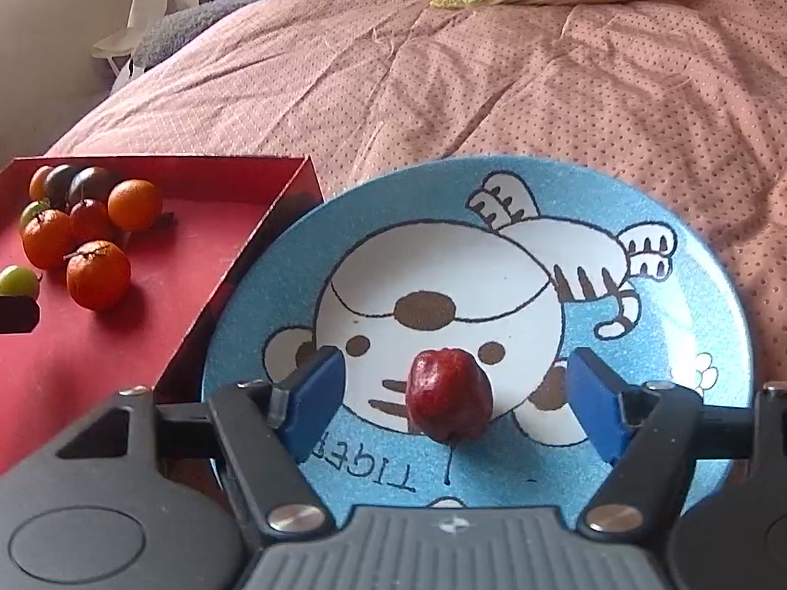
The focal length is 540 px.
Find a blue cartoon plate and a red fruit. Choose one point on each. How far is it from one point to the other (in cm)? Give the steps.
Blue cartoon plate: pixel (519, 263), depth ≈ 24.3 cm
Red fruit: pixel (447, 390), depth ≈ 16.8 cm
Offset in the image plane ≈ 4.8 cm
Depth offset = 24.3 − 16.8 = 7.5 cm
Total distance = √(offset in the image plane² + depth offset²) = √(4.8² + 7.5²) = 8.9 cm
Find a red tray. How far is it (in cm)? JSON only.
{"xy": [155, 338], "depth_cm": 23.0}
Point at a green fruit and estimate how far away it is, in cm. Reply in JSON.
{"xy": [16, 283], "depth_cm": 20.5}
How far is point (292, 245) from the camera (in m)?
0.235
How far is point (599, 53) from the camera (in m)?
0.359
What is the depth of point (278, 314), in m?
0.222
